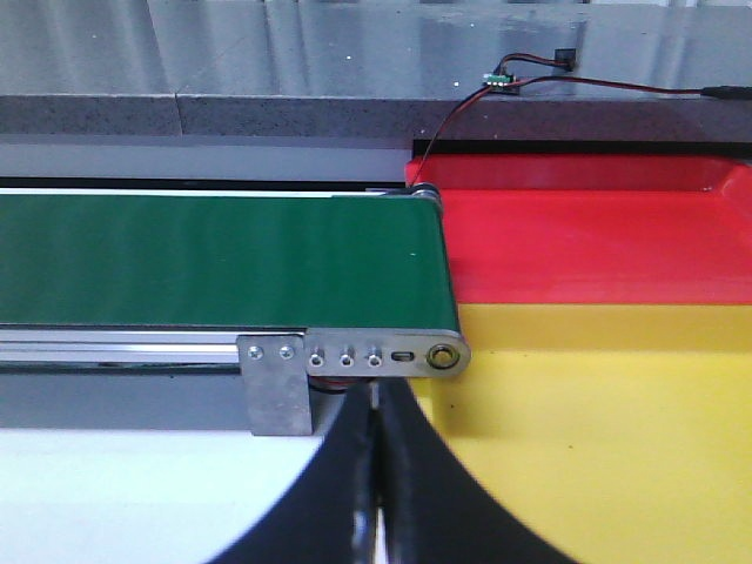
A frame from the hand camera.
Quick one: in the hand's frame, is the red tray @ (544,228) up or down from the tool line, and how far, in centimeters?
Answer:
7.6 cm down
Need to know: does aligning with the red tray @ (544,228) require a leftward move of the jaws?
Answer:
no
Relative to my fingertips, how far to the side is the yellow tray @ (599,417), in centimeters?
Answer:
12.3 cm to the right
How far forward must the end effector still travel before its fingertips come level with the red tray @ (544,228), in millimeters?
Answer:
about 397 mm
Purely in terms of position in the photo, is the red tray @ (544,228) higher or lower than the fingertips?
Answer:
higher
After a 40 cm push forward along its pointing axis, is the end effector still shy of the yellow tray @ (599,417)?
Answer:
no
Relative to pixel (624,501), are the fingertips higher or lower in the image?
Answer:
higher
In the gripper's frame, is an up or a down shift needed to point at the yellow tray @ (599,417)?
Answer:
down
